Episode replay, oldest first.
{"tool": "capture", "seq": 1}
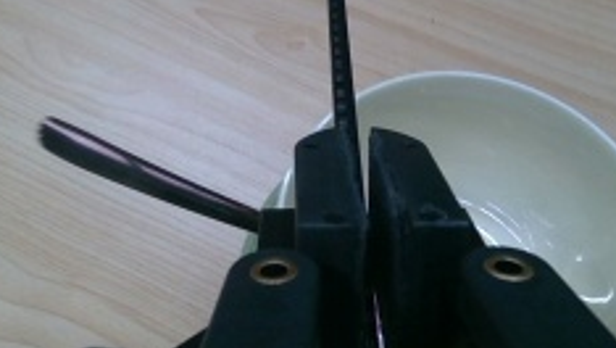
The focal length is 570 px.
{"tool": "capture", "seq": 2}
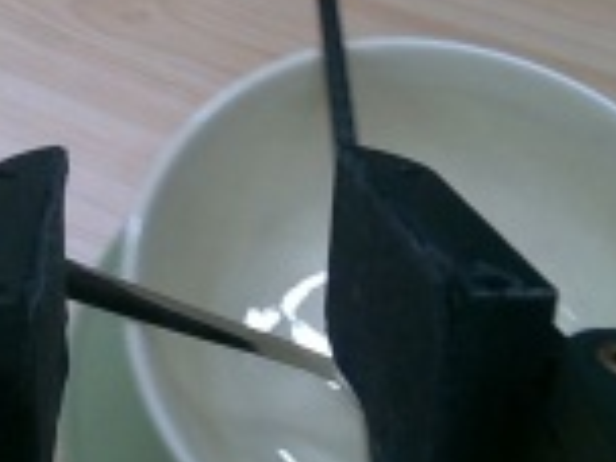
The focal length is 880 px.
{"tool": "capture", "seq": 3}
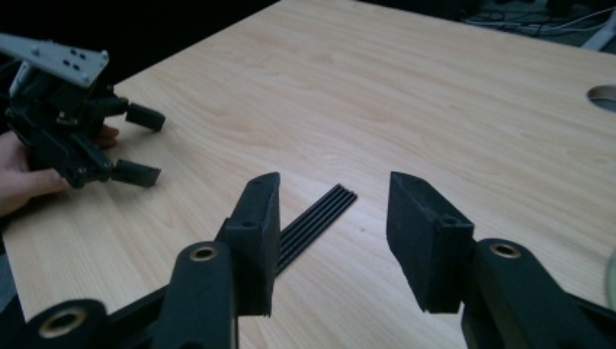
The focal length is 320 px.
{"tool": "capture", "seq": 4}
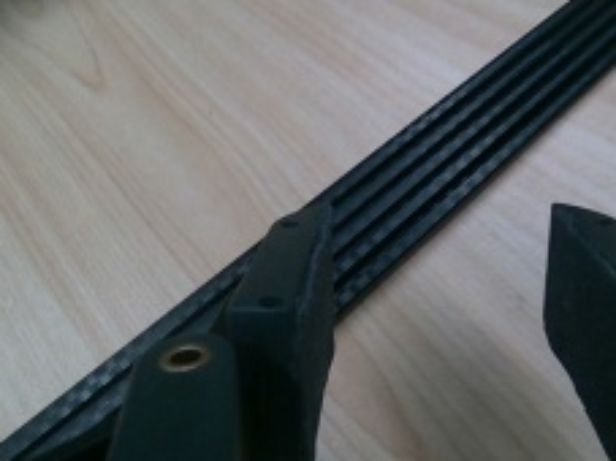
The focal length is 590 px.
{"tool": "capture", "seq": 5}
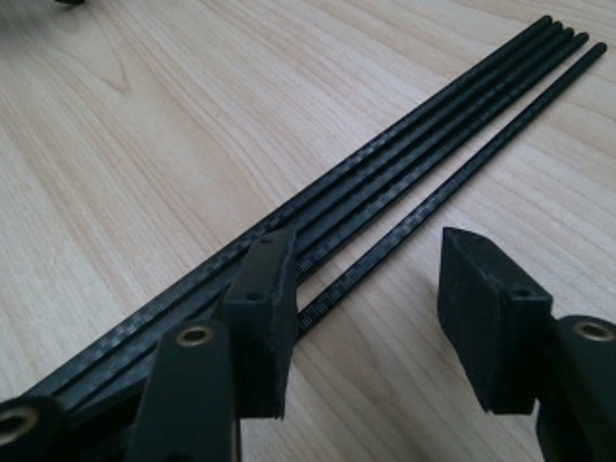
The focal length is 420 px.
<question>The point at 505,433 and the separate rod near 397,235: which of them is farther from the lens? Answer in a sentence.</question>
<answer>The separate rod near 397,235 is the more distant one.</answer>
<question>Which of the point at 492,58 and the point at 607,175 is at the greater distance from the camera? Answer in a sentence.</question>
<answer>It's the point at 492,58.</answer>
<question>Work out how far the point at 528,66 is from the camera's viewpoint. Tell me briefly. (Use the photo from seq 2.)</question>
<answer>Around 20.5 cm.</answer>
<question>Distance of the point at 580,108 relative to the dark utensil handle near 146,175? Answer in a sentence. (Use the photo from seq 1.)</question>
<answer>The distance is about 22.8 cm.</answer>
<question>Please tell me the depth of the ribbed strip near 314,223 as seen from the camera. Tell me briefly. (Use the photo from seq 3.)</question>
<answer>Close to 26.6 cm.</answer>
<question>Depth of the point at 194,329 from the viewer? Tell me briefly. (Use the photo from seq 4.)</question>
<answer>Looks like 13.8 cm.</answer>
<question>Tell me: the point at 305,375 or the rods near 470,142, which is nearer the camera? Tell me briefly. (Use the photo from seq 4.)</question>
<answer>Going with the point at 305,375.</answer>
